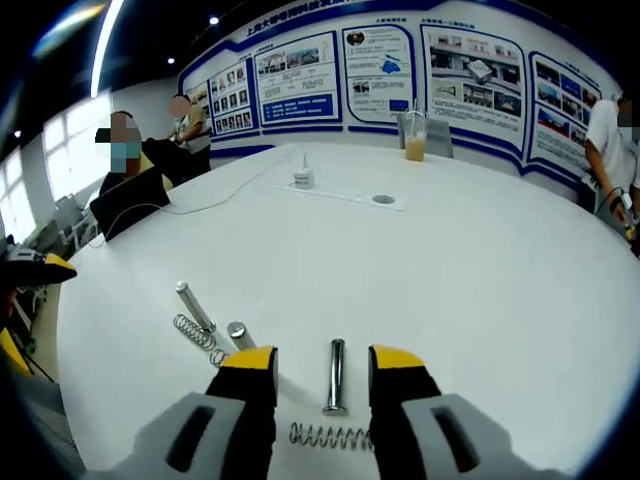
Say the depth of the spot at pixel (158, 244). The spot at pixel (158, 244) sits 0.317 metres from the camera.
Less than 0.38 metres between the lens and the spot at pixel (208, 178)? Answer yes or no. No.
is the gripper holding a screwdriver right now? No, no screwdriver in it.
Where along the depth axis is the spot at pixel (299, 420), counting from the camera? The z-distance from the camera to the spot at pixel (299, 420) is 0.108 metres.
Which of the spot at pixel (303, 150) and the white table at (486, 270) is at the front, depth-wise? Looking at the spot at pixel (303, 150) and the white table at (486, 270), what sits nearer the lens is the white table at (486, 270).
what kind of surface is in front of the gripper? It's a big, smooth white tabletop.
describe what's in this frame A gripper with yellow-tipped jaws is over a white table with metal pins and coil springs, with a small white bottle and a drink cup further back, and people and blue-and-white wall posters in the background.
